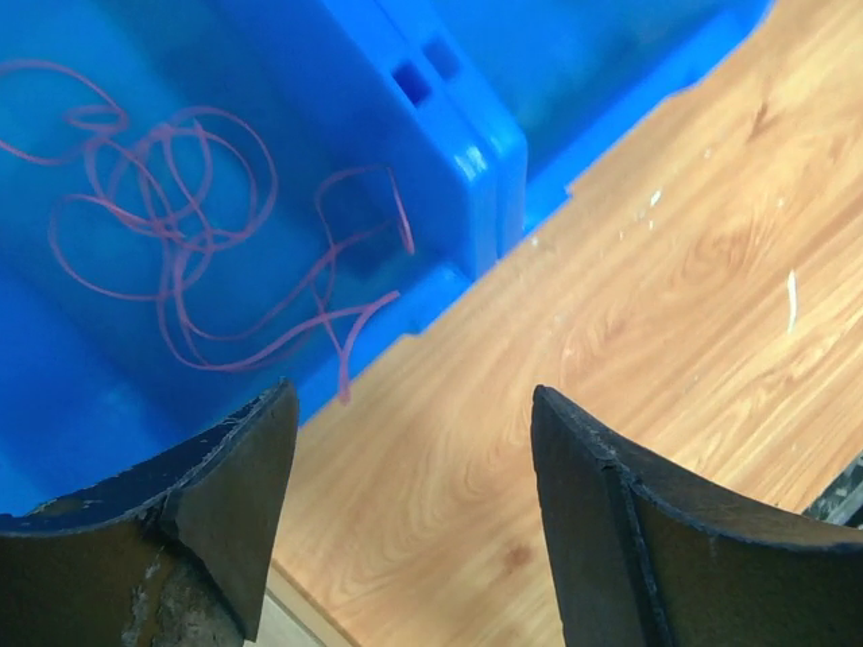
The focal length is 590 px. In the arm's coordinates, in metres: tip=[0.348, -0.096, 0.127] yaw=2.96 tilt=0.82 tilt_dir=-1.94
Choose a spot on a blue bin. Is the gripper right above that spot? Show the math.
Blue bin: pixel (15, 384)
Spot straight below the gripper: (376, 360)
Error right in the picture ≈ -0.109 m
Error up in the picture ≈ -0.002 m
Picture right, in the arm's axes = (cos(yaw), sin(yaw)) = (cos(2.96), sin(2.96)) = (-0.984, 0.181)
Picture up, in the arm's axes = (-sin(yaw), cos(yaw)) = (-0.181, -0.984)
Move = error right * picture right + error up * picture up = -0.109 * (-0.984, 0.181) + (-0.002) * (-0.181, -0.984) = (0.108, -0.018) m
Goal = tip + move = (0.348, -0.096) + (0.108, -0.018) = (0.456, -0.114) m
Distance to move = sqrt(0.108^2 + (-0.018)^2) = 0.109 m
Lined up (within 0.02 m)? 0.109 >= 0.02, so no
